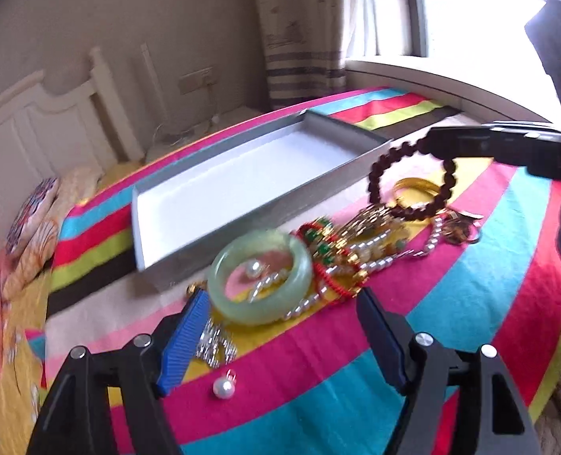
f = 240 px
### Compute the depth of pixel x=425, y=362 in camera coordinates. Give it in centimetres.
5.7

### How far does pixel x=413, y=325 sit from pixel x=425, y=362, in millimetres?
92

